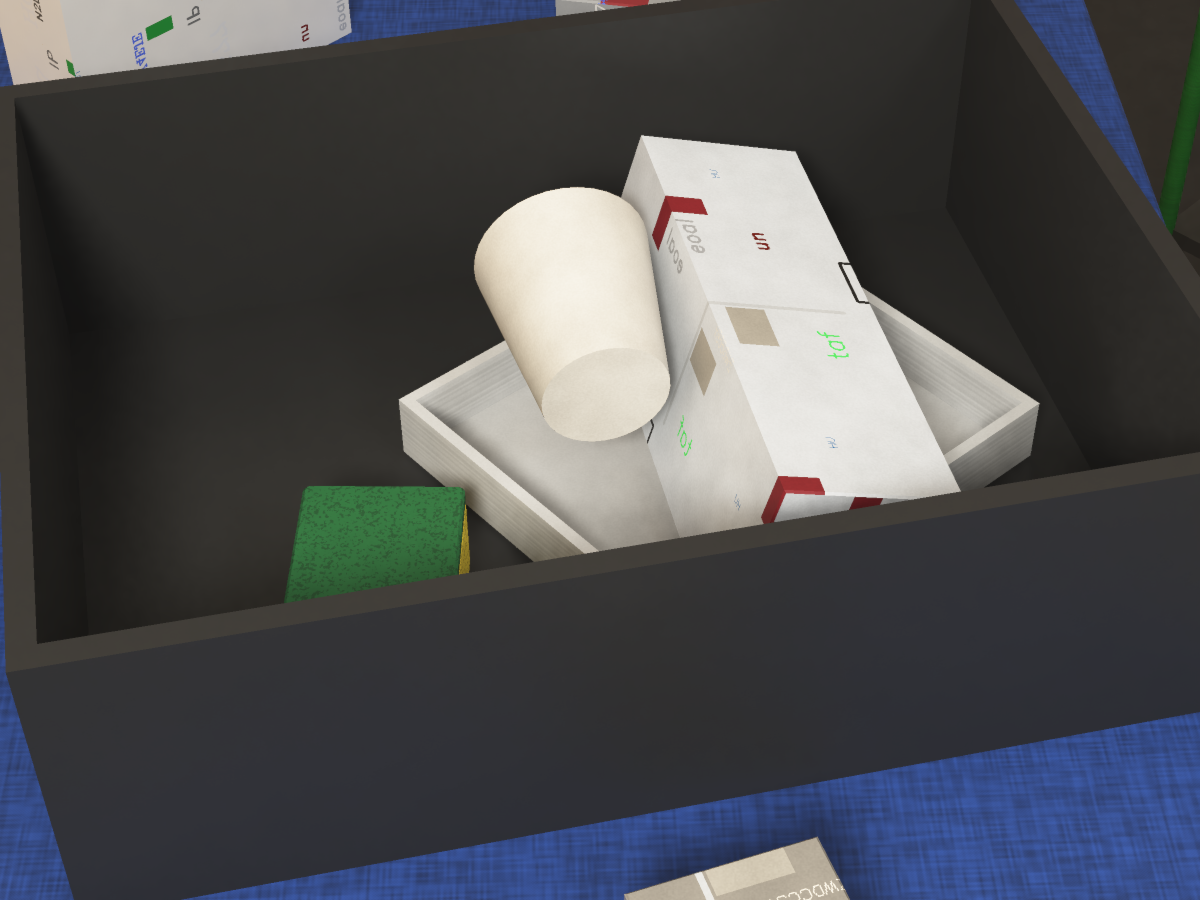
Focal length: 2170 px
What's the camera's distance to the cup at 578,309? Answer in a sentence. -> The depth is 30.3 in.
Looking at this photo, what's the depth of the surface at 192,611? Tell me briefly. -> Looks like 31.0 in.
Along the viewing direction, how far away is the surface at 942,474? Tell me briefly. -> Depth: 28.8 in.
For this image, is the camera closer to the surface at 590,61 or not, when compared with the surface at 1137,540? -> no
i need the depth for the box at 768,349
Tell me briefly. -> 30.0 in, roughly.
